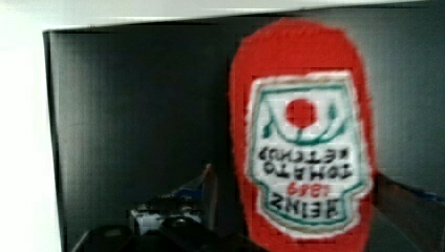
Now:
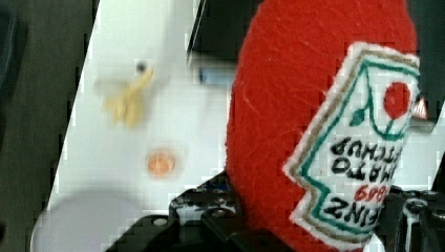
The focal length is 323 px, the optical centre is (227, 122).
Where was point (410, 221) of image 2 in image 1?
moved
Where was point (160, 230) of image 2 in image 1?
on the gripper
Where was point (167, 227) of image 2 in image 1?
on the gripper
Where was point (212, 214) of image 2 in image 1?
on the gripper
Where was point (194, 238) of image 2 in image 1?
on the gripper
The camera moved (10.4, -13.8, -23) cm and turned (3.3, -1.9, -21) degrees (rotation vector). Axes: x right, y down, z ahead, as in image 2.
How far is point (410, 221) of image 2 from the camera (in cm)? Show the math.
Match in image 1: it moved, so can't triangulate
Estimated depth ≈ 11.4 cm
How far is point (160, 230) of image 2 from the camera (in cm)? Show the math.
Match in image 1: it moves with the camera, so can't triangulate
Estimated depth ≈ 9.7 cm
